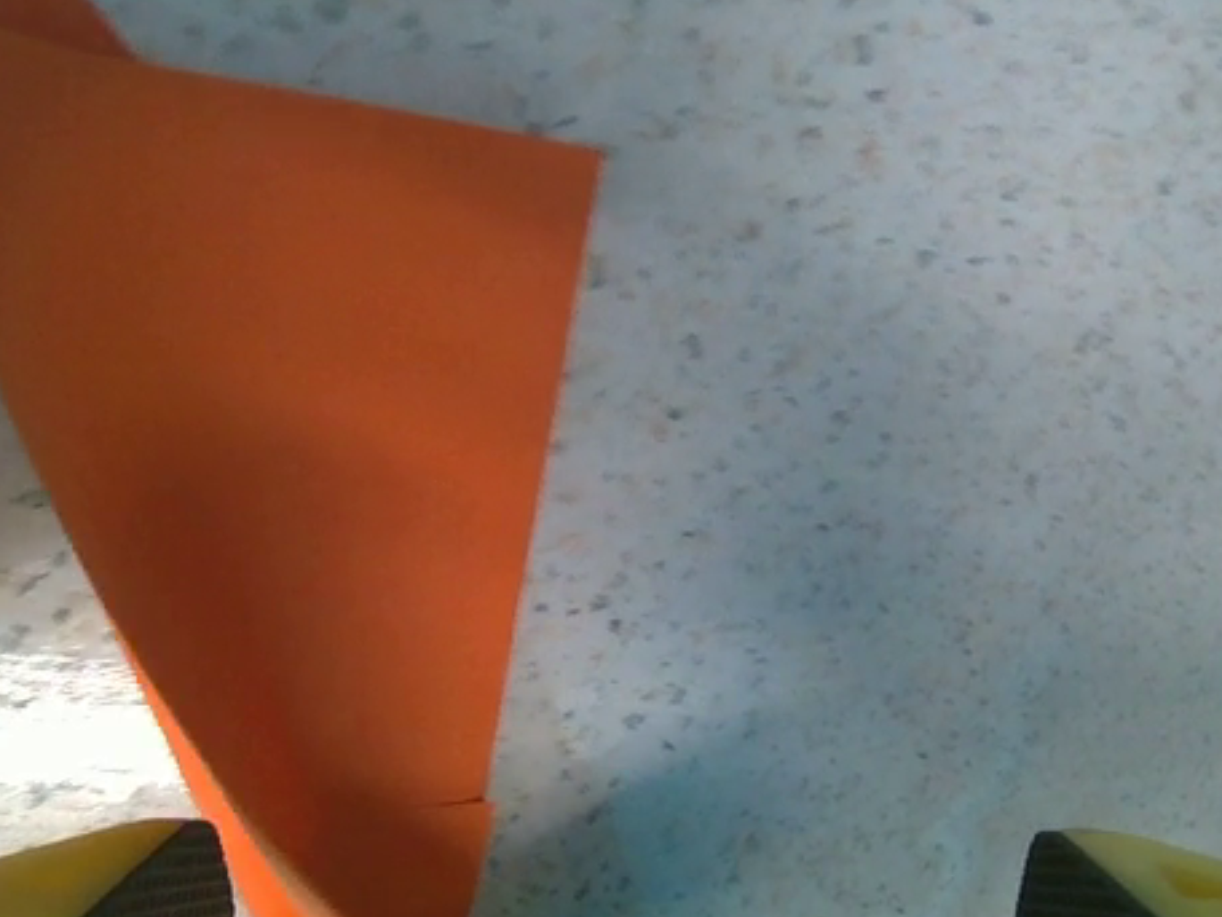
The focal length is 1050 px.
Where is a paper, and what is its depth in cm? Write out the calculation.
Location: (261, 438)
Edges: (92, 580), (564, 361)
Size in pixels = sqrt((564 - 92)**2 + (580 - 361)**2) = 520 px
Actual size ~ 6.4 cm
Distance = focal length * actual size / size in pixels = 1050 * 6.4 / 520 = 12.9 cm
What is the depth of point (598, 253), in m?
0.142
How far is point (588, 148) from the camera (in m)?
0.135
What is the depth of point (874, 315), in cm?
18.0
